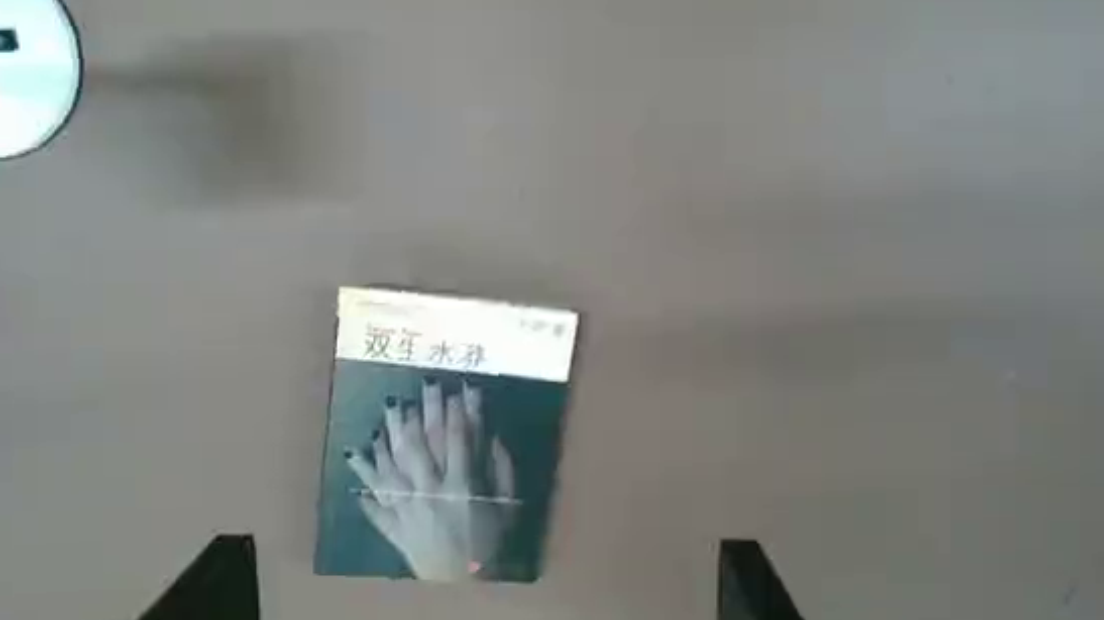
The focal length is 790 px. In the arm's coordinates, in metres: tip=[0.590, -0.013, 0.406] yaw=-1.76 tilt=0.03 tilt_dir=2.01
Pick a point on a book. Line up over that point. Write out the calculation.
Book: pixel (447, 386)
Spot straight below the gripper: (544, 285)
Error right in the picture ≈ -0.068 m
Error up in the picture ≈ -0.068 m
Picture right, in the arm's axes = (cos(yaw), sin(yaw)) = (cos(-1.76), sin(-1.76)) = (-0.188, -0.982)
Picture up, in the arm's axes = (-sin(yaw), cos(yaw)) = (0.982, -0.188)
Move = error right · picture right + error up · picture up = -0.068 · (-0.188, -0.982) + (-0.068) · (0.982, -0.188) = (-0.054, 0.080) m
New position = tip + move = (0.590, -0.013) + (-0.054, 0.080) = (0.536, 0.067) m
Distance to move = √((-0.054)² + 0.080²) = 0.097 m
Lined up before the move (within 0.02 m)? 0.097 ≥ 0.02, so no
